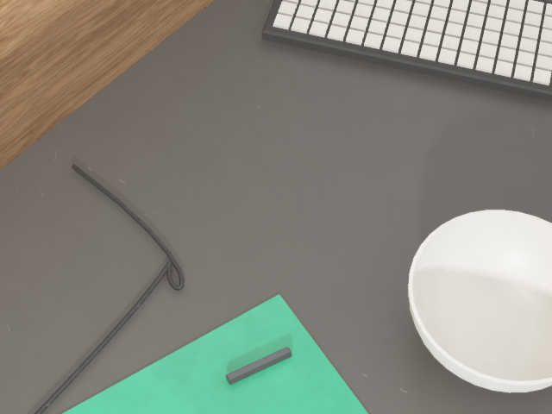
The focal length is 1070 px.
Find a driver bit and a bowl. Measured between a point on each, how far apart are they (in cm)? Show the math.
Driver bit: at (259, 366), depth ≈ 87.7 cm
Bowl: at (487, 298), depth ≈ 92.6 cm
Difference in the image plane ≈ 20.3 cm
Depth difference = 92.6 - 87.7 = 4.9 cm
Distance = sqrt(difference in the image plane^2 + depth difference^2) = sqrt(20.3^2 + 4.9^2) = 20.9 cm
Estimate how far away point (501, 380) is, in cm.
81.4
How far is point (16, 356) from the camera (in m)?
0.888
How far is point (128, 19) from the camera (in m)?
1.359
